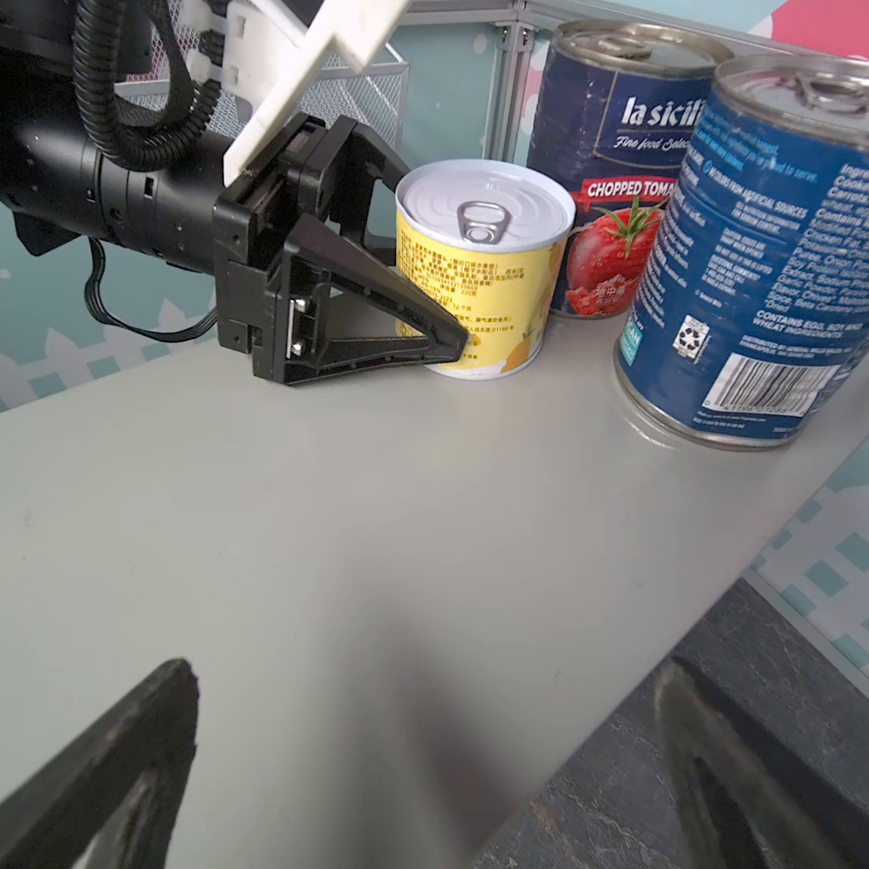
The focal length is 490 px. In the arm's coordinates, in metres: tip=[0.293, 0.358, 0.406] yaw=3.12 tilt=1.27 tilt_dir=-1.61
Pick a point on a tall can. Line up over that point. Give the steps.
Tall can: pixel (845, 164)
Spot straight below the gripper: (408, 758)
Gap right in the image ≈ 0.108 m
Gap up in the image ≈ 0.101 m
Image right, in the arm's axes = (cos(yaw), sin(yaw)) = (cos(3.12), sin(3.12)) = (-1.000, 0.022)
Image up, in the arm's axes = (-sin(yaw), cos(yaw)) = (-0.022, -1.000)
Move = gap right × image right + gap up × image up = 0.108 × (-1.000, 0.022) + 0.101 × (-0.022, -1.000) = (-0.110, -0.099) m
Goal = tip + move = (0.293, 0.358) + (-0.110, -0.099) = (0.183, 0.259) m
Length of the move = √((-0.110)² + (-0.099)²) = 0.148 m
Lined up before moving (within 0.02 m)? 0.148 ≥ 0.02, so no
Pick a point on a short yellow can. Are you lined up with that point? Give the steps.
Short yellow can: pixel (483, 212)
Spot straight below the gripper: (408, 758)
Gap right in the image ≈ 0.023 m
Gap up in the image ≈ 0.165 m
Image right, in the arm's axes = (cos(yaw), sin(yaw)) = (cos(3.12), sin(3.12)) = (-1.000, 0.022)
Image up, in the arm's axes = (-sin(yaw), cos(yaw)) = (-0.022, -1.000)
Move = gap right × image right + gap up × image up = 0.023 × (-1.000, 0.022) + 0.165 × (-0.022, -1.000) = (-0.027, -0.164) m
Goal = tip + move = (0.293, 0.358) + (-0.027, -0.164) = (0.266, 0.194) m
Length of the move = √((-0.027)² + (-0.164)²) = 0.166 m
Lined up (within 0.02 m)? 0.166 ≥ 0.02, so no
